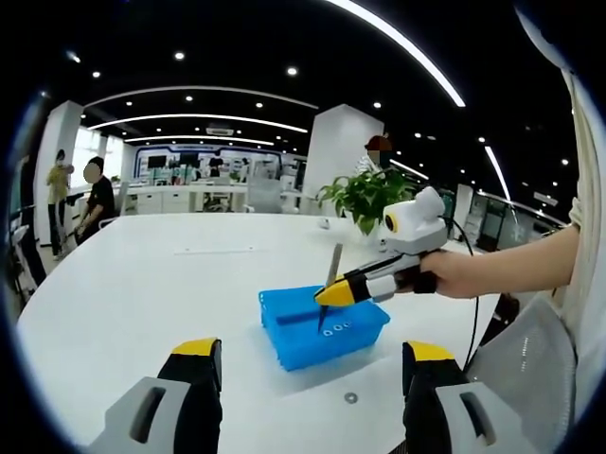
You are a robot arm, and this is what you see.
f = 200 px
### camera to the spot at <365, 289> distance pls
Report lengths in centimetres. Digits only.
21.8

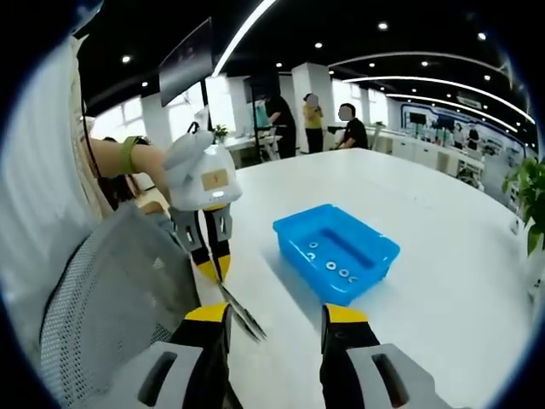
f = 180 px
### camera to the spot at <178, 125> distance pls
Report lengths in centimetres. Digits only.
334.2

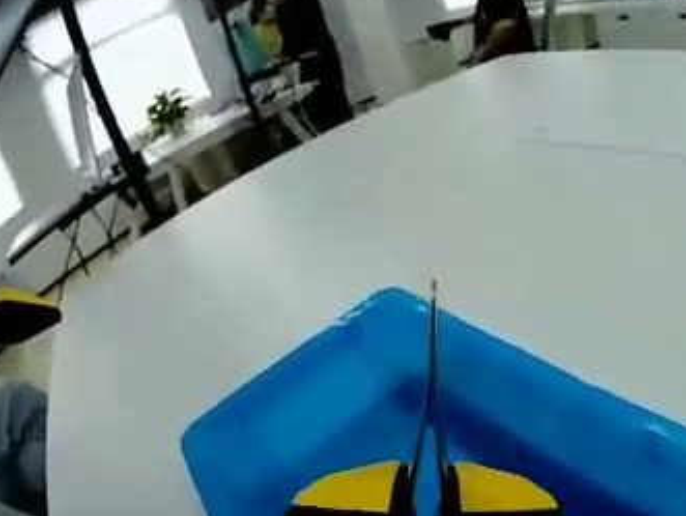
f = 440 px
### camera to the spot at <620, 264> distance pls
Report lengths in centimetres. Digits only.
22.7

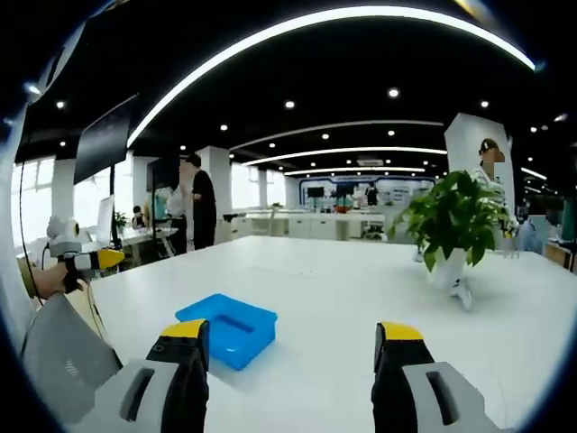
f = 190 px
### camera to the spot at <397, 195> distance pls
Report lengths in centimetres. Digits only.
437.4

